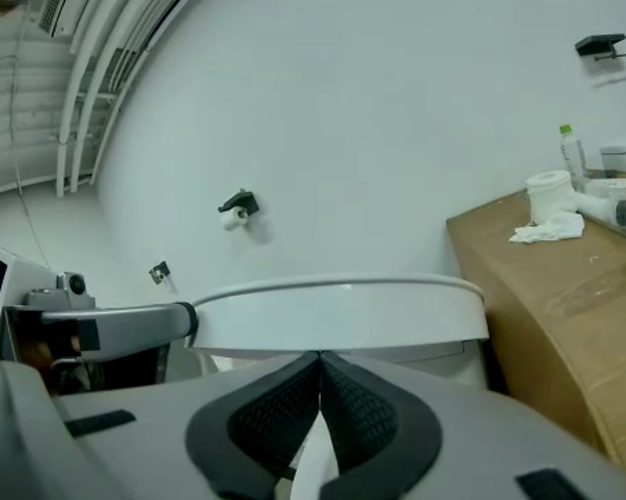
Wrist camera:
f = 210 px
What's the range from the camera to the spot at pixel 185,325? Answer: about 12.9 centimeters
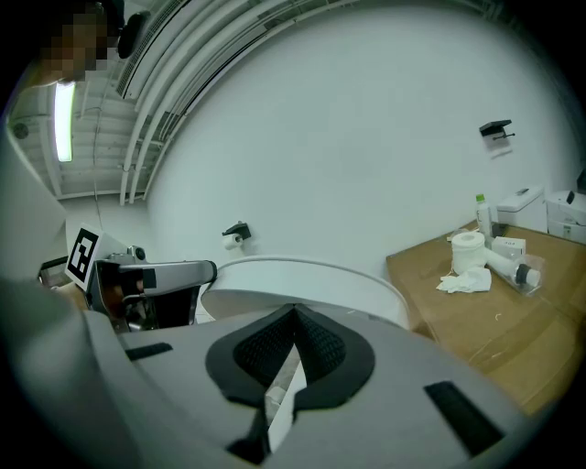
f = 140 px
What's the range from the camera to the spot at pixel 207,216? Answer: about 105.1 centimeters
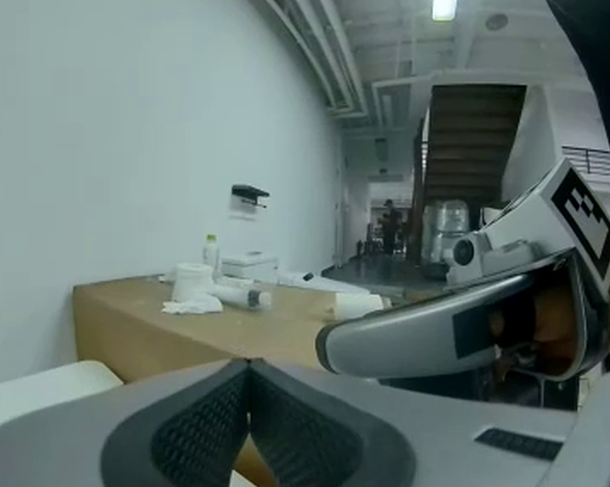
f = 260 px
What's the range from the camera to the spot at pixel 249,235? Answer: about 153.5 centimeters
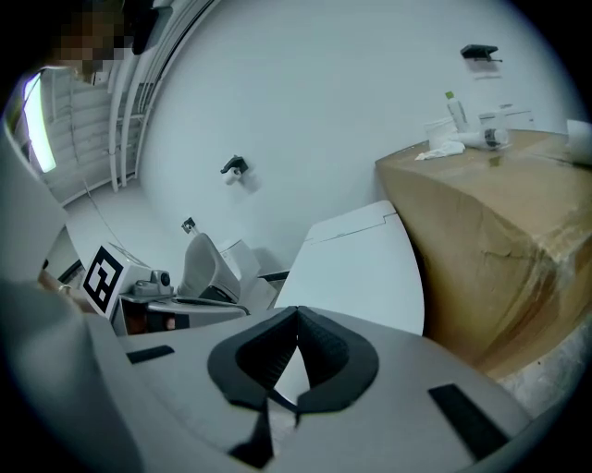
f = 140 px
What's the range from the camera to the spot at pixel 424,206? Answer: about 21.0 centimeters
